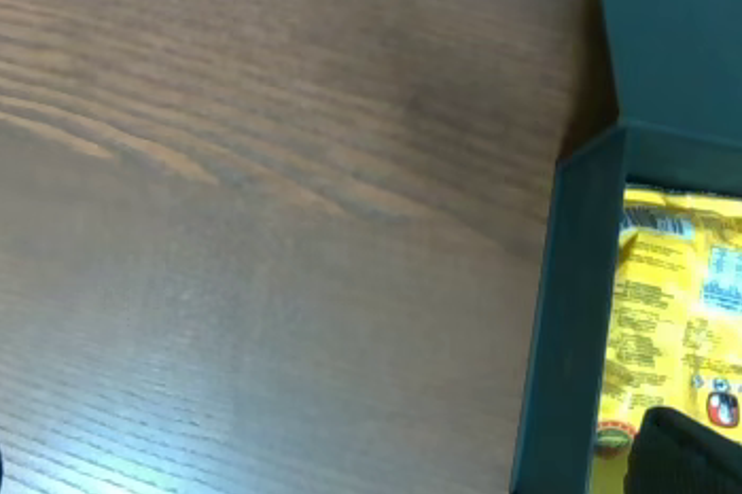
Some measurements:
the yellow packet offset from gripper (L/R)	Right by 0.19 m
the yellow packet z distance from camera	0.34 m
